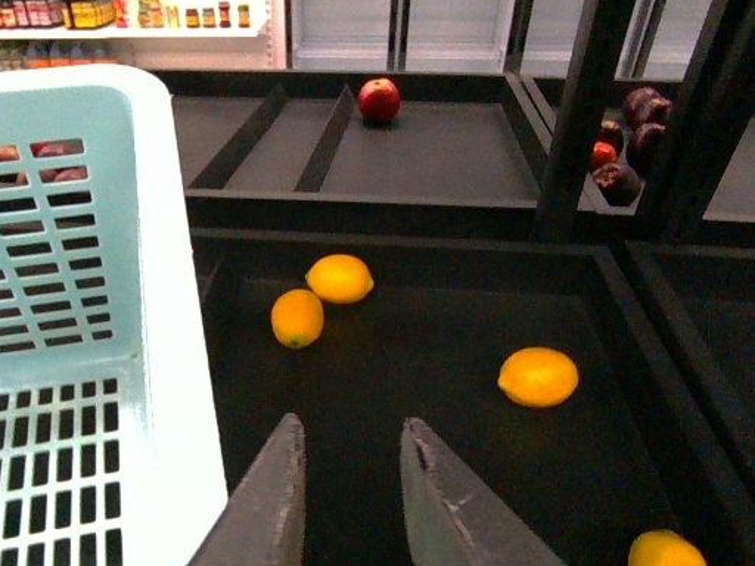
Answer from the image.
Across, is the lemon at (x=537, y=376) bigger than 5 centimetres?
yes
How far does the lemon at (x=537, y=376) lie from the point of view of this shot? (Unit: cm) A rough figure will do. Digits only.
65
